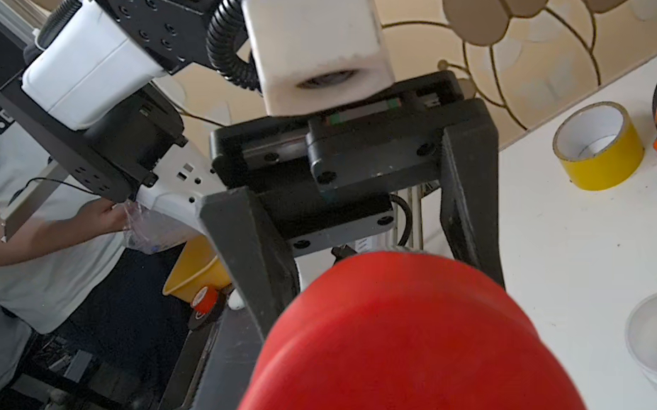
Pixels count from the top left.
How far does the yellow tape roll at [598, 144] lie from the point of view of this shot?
528 millimeters

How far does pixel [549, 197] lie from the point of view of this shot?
554 millimeters

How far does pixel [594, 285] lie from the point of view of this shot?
444 millimeters

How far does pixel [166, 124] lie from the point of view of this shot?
476 millimeters

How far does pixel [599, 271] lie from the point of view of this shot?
448 millimeters

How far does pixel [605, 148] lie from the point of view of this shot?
477 millimeters

